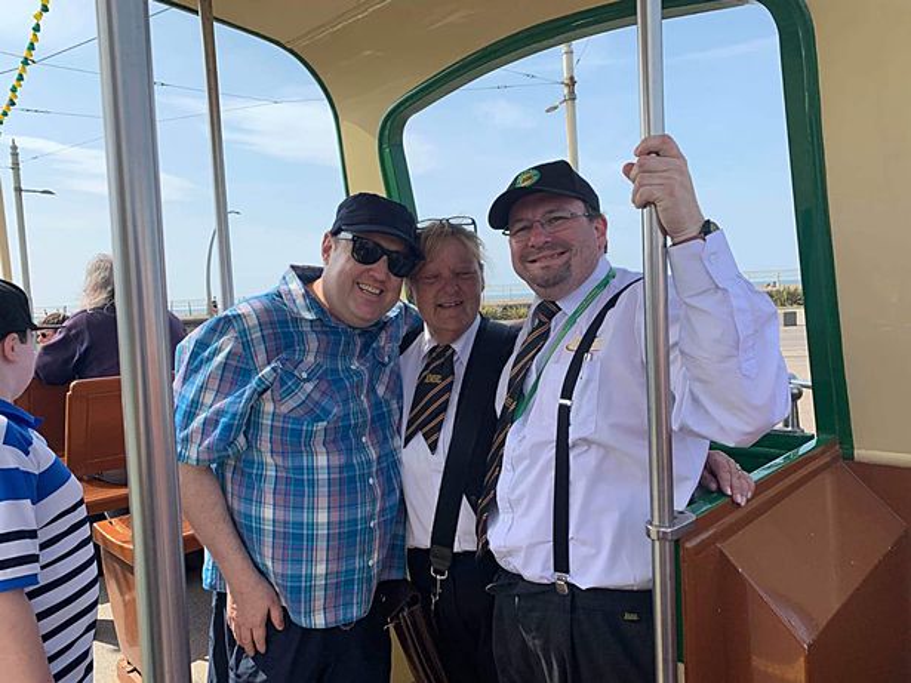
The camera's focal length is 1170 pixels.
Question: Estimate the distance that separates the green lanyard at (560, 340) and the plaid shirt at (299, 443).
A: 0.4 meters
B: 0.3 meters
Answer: A

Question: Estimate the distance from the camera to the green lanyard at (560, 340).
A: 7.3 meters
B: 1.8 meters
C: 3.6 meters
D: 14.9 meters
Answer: B

